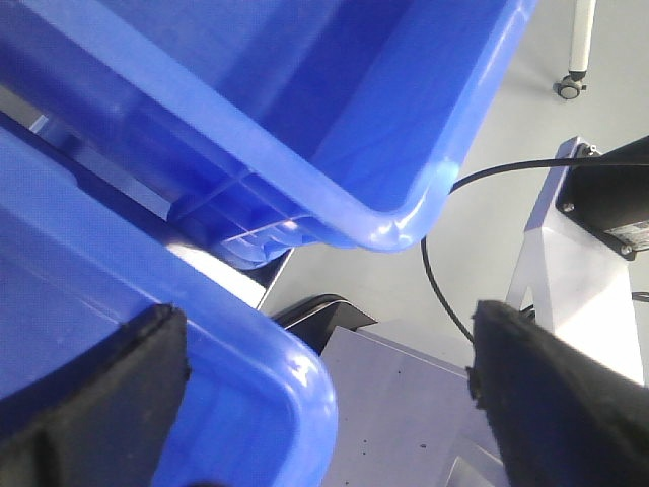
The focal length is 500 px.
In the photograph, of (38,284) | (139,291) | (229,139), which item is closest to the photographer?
(139,291)

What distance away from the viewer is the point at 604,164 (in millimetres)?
419

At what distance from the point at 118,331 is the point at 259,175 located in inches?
3.46

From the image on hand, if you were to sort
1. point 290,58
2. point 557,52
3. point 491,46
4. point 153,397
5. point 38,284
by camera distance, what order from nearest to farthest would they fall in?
point 153,397 → point 491,46 → point 38,284 → point 290,58 → point 557,52

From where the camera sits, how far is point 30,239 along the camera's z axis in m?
0.151

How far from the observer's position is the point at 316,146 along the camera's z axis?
0.364 metres

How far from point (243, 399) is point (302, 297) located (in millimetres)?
962

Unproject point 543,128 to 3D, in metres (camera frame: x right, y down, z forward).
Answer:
(0.650, -0.276, 1.494)

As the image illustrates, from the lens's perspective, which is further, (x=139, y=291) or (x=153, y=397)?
(x=139, y=291)

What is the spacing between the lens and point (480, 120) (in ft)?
0.709

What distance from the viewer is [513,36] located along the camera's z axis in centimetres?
23.3

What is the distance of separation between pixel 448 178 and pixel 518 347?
0.393 ft

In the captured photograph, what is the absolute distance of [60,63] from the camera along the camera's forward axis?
163 mm

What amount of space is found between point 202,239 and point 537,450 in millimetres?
247

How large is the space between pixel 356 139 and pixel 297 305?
0.879 metres

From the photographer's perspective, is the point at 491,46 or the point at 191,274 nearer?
the point at 191,274

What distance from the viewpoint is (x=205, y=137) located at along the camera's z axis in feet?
0.593

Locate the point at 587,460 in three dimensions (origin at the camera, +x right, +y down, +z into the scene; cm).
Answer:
(3.8, 3.4, 7.2)

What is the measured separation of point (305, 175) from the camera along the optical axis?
178mm

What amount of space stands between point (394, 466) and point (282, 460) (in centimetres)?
56.8

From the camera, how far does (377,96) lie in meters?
0.330

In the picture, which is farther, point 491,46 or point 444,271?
point 444,271

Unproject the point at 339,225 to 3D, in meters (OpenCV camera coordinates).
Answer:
(0.005, 0.002, 0.180)
